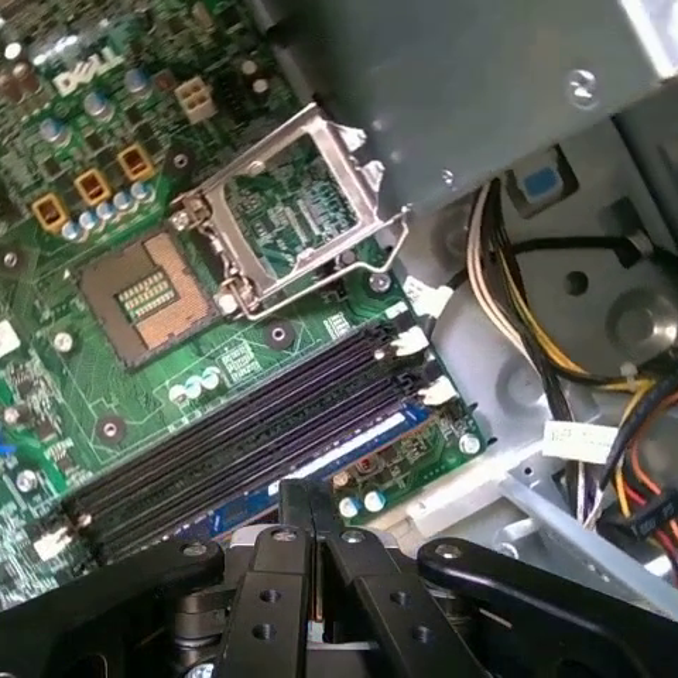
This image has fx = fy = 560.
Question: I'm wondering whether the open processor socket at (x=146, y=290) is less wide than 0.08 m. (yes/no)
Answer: Yes.

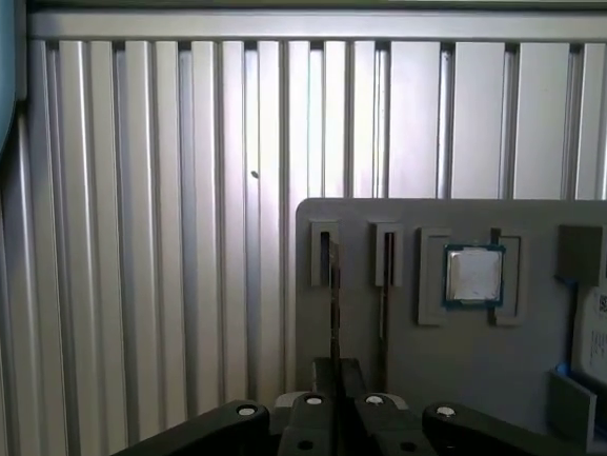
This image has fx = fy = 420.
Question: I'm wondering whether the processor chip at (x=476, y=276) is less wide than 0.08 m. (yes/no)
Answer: Yes.

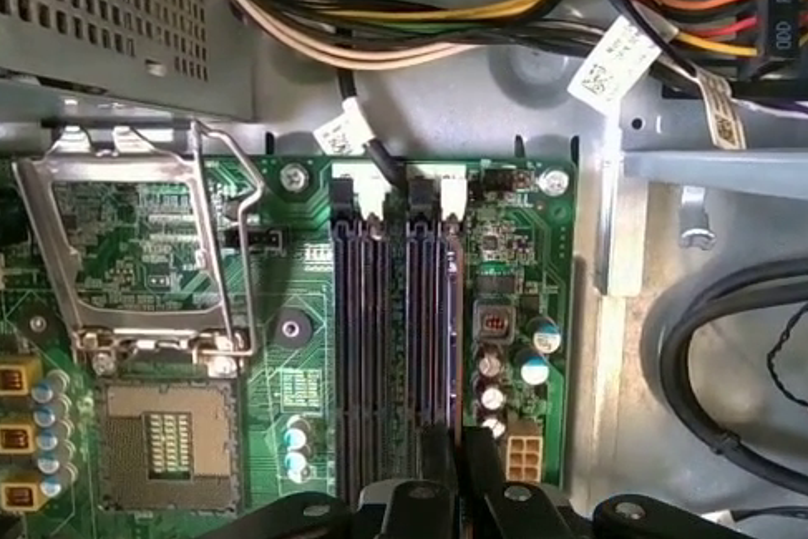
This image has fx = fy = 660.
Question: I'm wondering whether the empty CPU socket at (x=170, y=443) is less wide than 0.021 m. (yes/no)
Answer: No.

